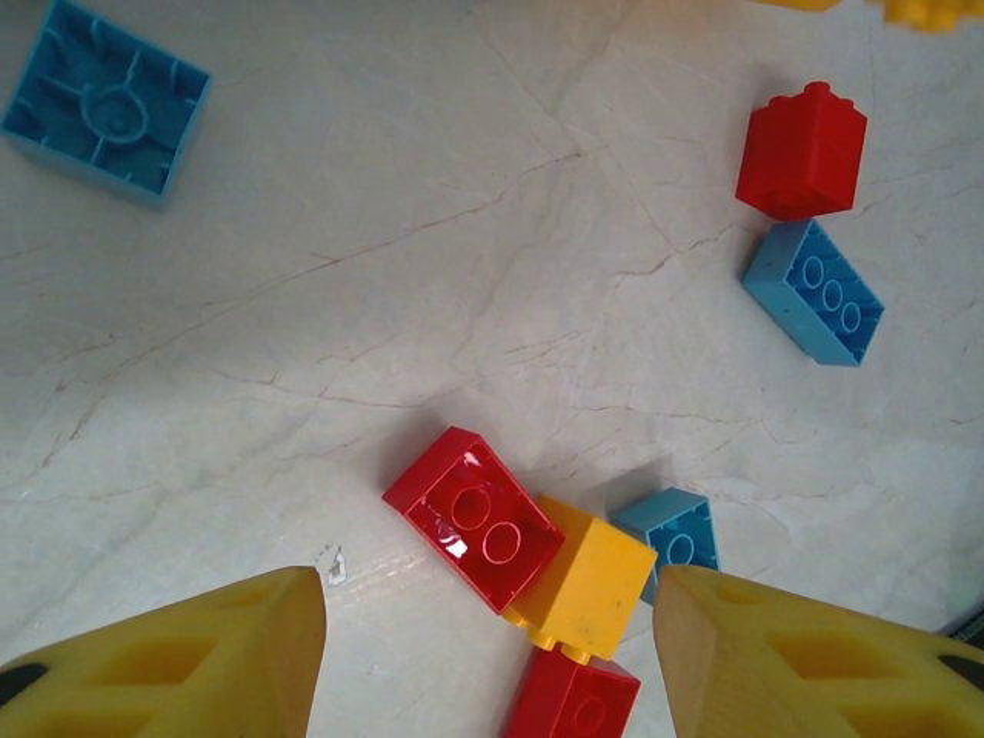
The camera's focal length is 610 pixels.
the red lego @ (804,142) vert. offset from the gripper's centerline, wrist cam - Up 0.051 metres.
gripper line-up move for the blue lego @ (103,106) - Left 0.088 metres / up 0.067 metres.
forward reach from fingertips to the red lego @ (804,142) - 0.175 metres.
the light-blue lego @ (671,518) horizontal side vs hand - Right.
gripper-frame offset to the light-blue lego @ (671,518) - Right 0.066 metres / down 0.068 metres / forward 0.100 metres.
